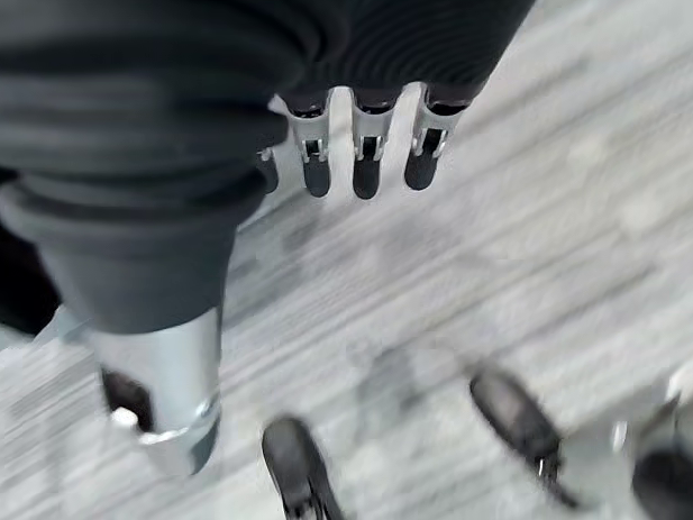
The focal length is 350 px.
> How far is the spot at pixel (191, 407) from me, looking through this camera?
around 3.5in
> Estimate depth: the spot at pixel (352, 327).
around 19.6in
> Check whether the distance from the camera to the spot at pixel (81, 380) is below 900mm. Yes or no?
yes
